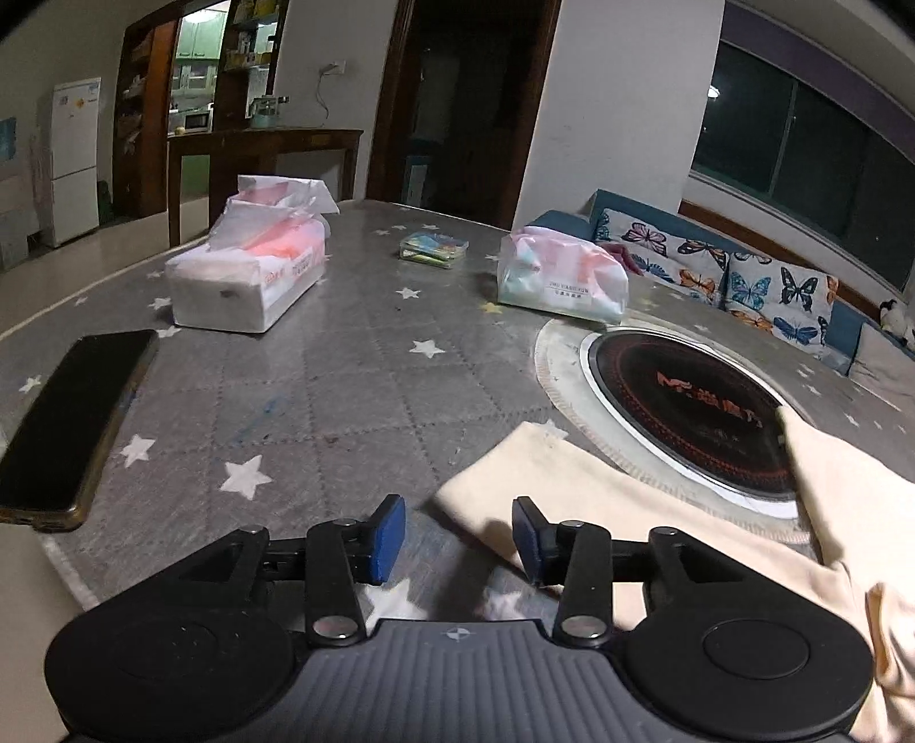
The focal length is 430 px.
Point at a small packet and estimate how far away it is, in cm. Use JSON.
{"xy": [435, 249], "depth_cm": 44.6}
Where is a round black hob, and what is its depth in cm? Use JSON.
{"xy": [687, 400], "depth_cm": 32.0}
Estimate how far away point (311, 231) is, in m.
0.320
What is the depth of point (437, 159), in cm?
330.2
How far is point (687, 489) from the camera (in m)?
0.225
